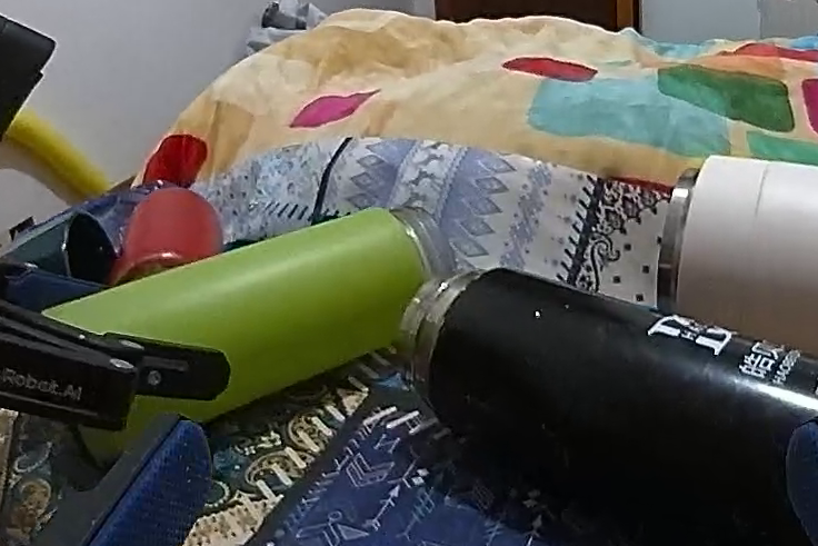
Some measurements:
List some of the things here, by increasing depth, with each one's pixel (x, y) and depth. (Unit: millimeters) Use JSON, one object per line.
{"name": "green bottle", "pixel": [285, 310], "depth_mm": 261}
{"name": "red cup", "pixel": [171, 227], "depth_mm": 317}

